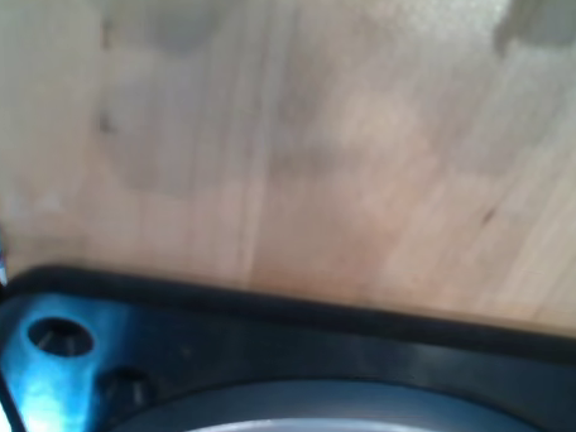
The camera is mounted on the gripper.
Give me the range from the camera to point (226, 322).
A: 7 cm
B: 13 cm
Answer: B: 13 cm
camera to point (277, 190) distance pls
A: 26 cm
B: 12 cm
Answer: B: 12 cm
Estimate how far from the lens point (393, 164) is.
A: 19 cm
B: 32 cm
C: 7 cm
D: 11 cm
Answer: D: 11 cm
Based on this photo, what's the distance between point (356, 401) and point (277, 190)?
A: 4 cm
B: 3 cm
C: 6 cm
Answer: A: 4 cm
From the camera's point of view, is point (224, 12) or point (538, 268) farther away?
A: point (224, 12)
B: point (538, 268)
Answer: B: point (538, 268)
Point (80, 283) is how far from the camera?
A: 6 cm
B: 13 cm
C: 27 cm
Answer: B: 13 cm
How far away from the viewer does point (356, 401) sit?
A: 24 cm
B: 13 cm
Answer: B: 13 cm
